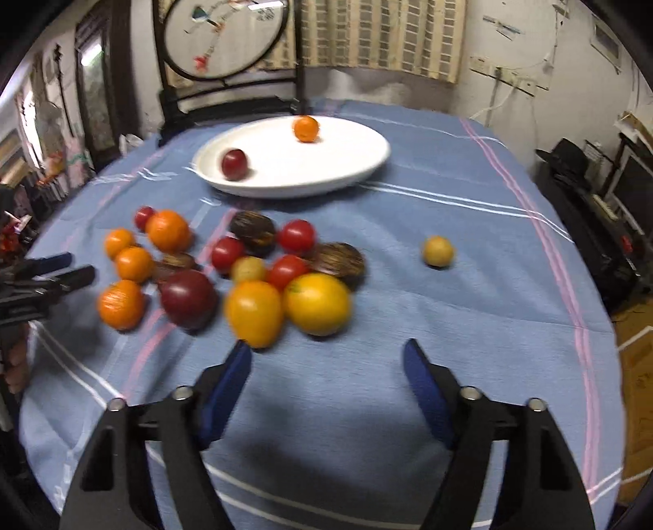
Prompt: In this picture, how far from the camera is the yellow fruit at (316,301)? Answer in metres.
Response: Somewhere near 0.138 metres.

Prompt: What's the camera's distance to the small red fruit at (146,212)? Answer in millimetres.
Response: Estimated at 228 millimetres.

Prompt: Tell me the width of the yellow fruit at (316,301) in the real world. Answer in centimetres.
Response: 4.0 centimetres wide.

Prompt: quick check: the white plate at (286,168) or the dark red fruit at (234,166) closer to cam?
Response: The dark red fruit is closer to the camera.

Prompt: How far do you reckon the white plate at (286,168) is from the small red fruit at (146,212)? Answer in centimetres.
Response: Close to 18.4 centimetres.

